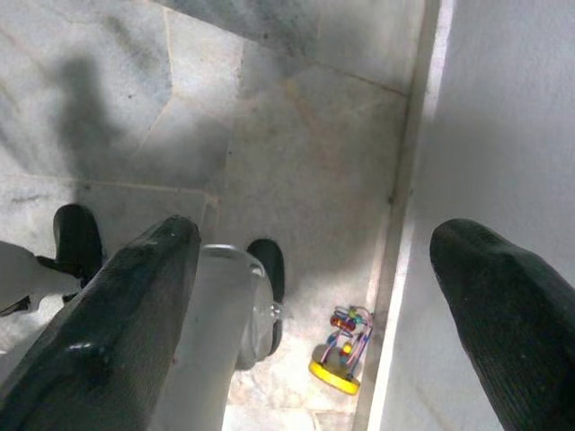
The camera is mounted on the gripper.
What is the depth value of the spot at pixel x=463, y=292?
86 mm
How much distance lies between the spot at pixel x=64, y=241 and the spot at pixel x=236, y=218, point to point?
280 mm
depth from camera for the spot at pixel x=64, y=241
600 mm
Give me the difference in range between the spot at pixel x=477, y=79 and the spot at pixel x=534, y=336, the first being farther.
340 mm
